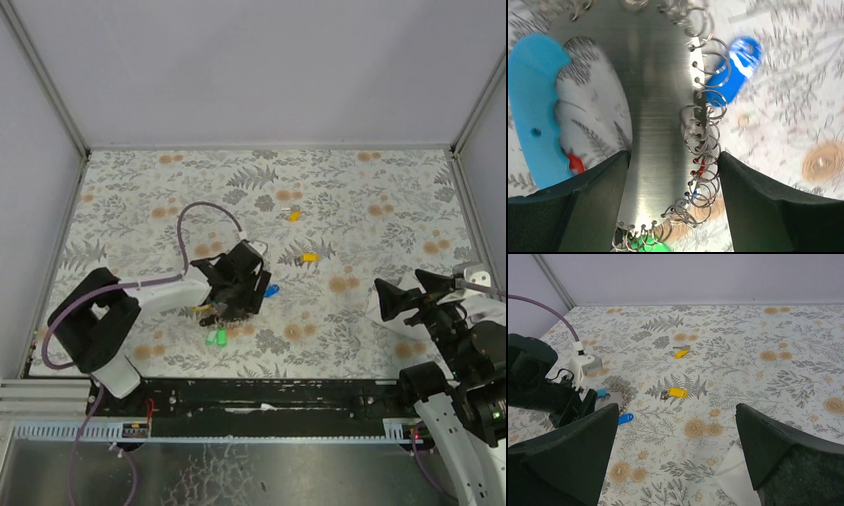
Prompt: Estimate how far the metal plate at (660, 104) sits to the left or right of the gripper tips. (Unit: centimetres) Digits only. Positive means right.
Response: -0.7

Prompt: How far does the blue key at (736, 66) sit from the gripper fingertips in centimetres? Digits only.
Response: 7.5

Prompt: How far is it, along the gripper's heading, from the fingertips to the light-blue strip at (534, 110) in centimetres? Digits only.
Response: 0.9

Prompt: From the fingertips, how far forward (along the gripper axis) is the metal plate at (660, 104) in centimetres? Digits only.
Response: 1.9

Prompt: Left/right offset of the light-blue strip at (534, 110) with respect to the end effector in centimetres? Digits only. Positive means right.
Response: -8.6

